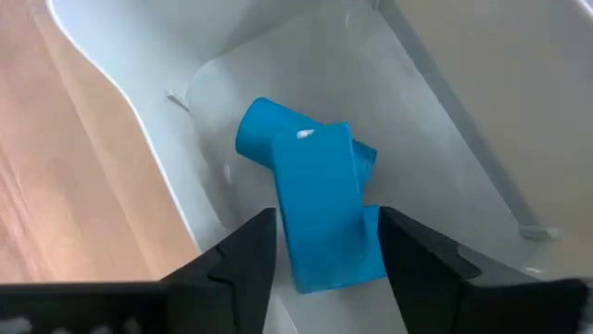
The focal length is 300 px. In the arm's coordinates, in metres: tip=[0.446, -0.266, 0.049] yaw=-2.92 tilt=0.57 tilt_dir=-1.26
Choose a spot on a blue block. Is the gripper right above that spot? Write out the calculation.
Blue block: pixel (330, 227)
Going straight down, the gripper lands at: (331, 219)
Error right in the image ≈ -0.001 m
Error up in the image ≈ -0.003 m
Image right, in the arm's axes = (cos(yaw), sin(yaw)) = (cos(-2.92), sin(-2.92)) = (-0.976, -0.220)
Image up, in the arm's axes = (-sin(yaw), cos(yaw)) = (0.220, -0.976)
Move = error right * image right + error up * image up = -0.001 * (-0.976, -0.220) + (-0.003) * (0.220, -0.976) = (0.000, 0.003) m
Goal = tip + move = (0.446, -0.266) + (0.000, 0.003) = (0.446, -0.263) m
Length of the move = sqrt(0.000^2 + 0.003^2) = 0.003 m
Lined up (within 0.02 m)? 0.003 < 0.02, so yes
